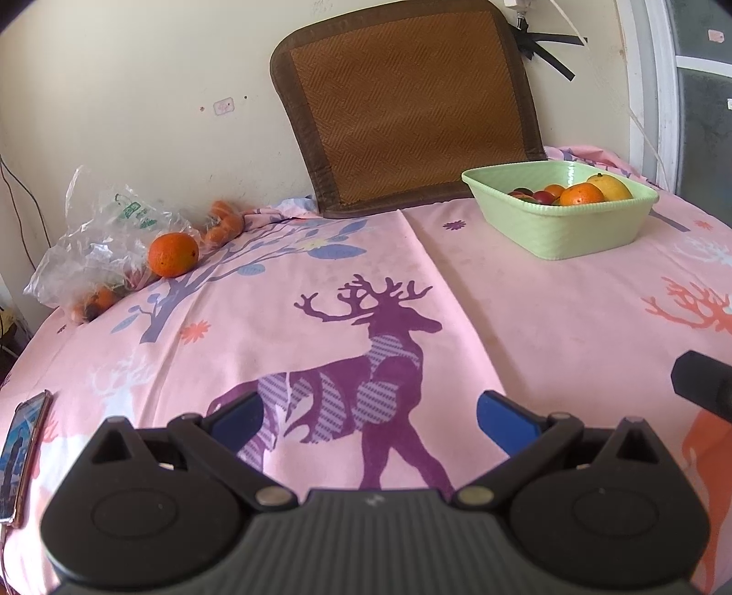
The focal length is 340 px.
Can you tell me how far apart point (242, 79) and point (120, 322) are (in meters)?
0.40

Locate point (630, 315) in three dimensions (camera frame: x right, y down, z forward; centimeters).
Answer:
(18.0, 0.0, 19.2)

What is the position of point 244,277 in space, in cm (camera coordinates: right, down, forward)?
(-14.0, -4.1, 34.9)

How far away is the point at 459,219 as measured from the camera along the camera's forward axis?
1.215ft

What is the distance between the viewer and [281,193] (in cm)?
53.4

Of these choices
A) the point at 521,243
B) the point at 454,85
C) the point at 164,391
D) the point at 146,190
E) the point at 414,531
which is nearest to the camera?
the point at 414,531

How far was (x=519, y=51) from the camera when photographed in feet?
1.31

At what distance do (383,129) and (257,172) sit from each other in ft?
0.71

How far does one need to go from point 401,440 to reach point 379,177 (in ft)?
1.46

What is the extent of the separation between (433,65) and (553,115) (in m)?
0.24

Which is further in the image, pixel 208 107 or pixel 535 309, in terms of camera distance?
pixel 208 107

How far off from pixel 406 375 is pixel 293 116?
1.479 ft

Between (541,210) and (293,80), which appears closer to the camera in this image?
(541,210)

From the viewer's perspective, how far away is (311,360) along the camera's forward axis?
221mm

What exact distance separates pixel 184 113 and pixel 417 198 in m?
0.41

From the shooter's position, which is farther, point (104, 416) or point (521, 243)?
point (521, 243)

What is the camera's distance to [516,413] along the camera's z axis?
0.336 feet

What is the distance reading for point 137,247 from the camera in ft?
1.38

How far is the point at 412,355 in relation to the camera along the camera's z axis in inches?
8.13

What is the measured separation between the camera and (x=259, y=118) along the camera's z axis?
17.96 inches

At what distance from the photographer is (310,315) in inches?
10.45

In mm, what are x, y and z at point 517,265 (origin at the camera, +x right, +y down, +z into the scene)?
(119, -42, 267)

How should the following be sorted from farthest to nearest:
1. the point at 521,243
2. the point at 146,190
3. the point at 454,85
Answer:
1. the point at 146,190
2. the point at 454,85
3. the point at 521,243
